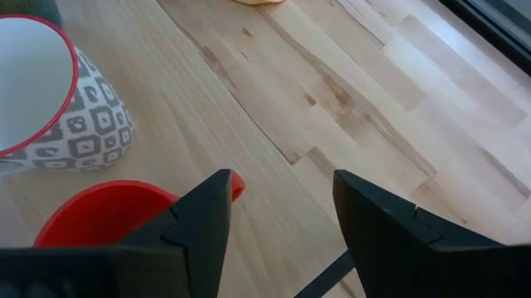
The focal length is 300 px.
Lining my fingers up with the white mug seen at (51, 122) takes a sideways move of 12.0 cm to the left.
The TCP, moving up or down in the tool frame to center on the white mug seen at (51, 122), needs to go 0.5 cm up.
